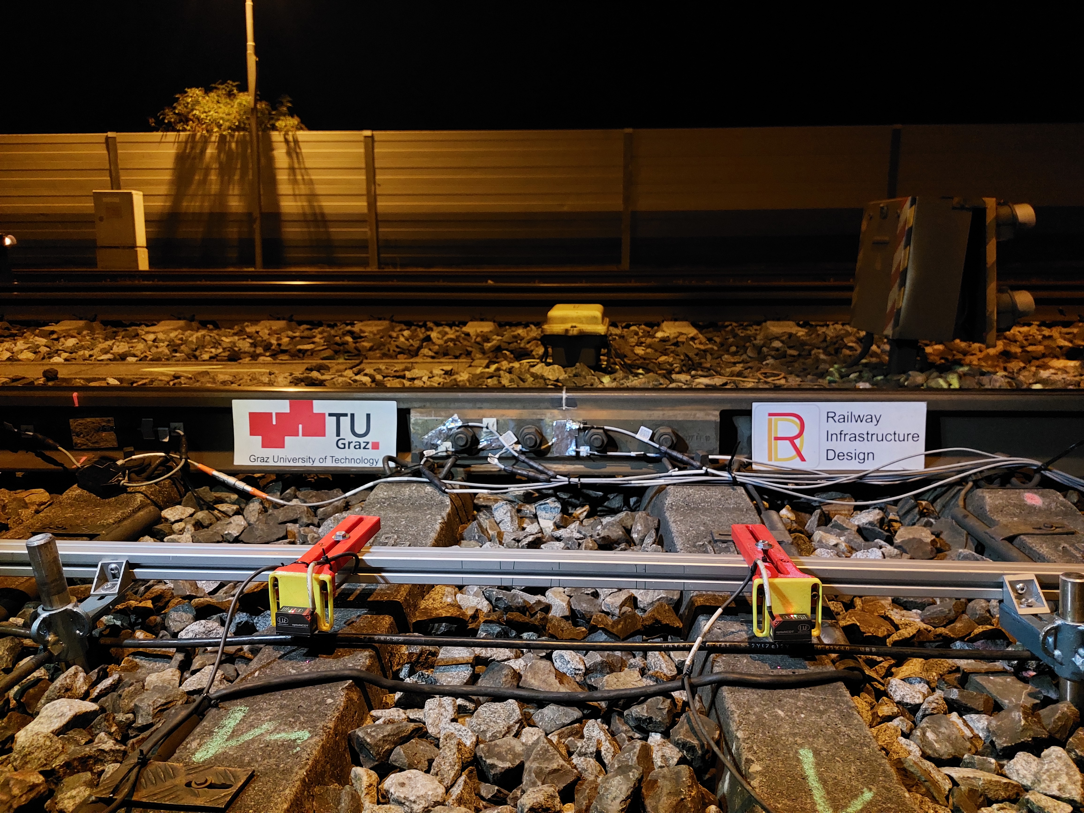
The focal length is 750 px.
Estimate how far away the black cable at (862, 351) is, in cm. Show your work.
Edge pixels: (873, 333), (849, 368)
Real size ≈ 17.4 cm
Size in the image = √((873 − 849)² + (368 − 333)²) = 42 px
Distance from the camera = focal length × real size / size in the image = 750 × 17.4 / 42 = 310.7 cm
